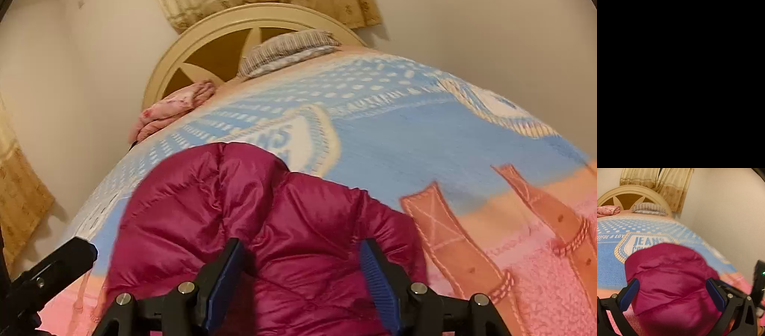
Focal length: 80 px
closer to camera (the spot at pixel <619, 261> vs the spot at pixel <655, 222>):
spot at pixel <619, 261>
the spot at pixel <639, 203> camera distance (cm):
103.1
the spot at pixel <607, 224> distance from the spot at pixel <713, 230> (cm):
152.2
